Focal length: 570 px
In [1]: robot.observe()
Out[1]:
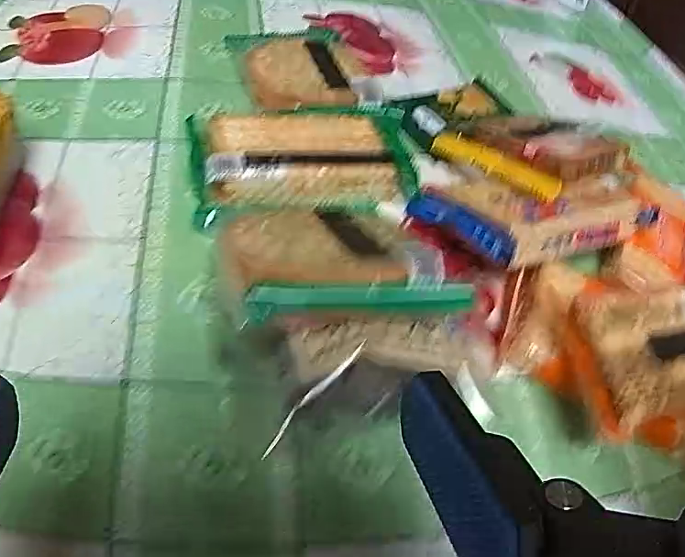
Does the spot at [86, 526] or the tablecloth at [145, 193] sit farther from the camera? the tablecloth at [145, 193]
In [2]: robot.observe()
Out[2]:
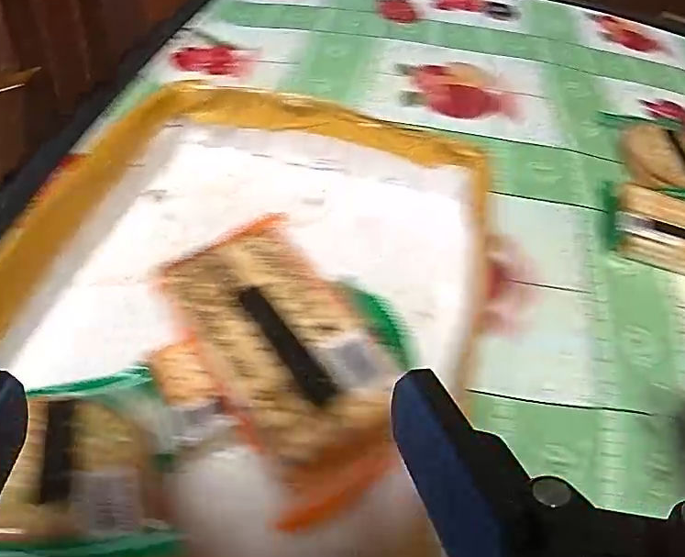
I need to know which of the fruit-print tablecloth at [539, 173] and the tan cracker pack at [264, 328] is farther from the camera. the fruit-print tablecloth
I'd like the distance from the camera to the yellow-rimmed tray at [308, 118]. approx. 295mm
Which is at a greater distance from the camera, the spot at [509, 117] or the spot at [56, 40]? the spot at [56, 40]
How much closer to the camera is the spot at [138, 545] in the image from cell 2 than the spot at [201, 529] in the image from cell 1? 34mm
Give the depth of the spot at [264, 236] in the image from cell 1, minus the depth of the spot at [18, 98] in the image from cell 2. -655mm
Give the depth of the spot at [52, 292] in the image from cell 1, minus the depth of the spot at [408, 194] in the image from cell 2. -106mm
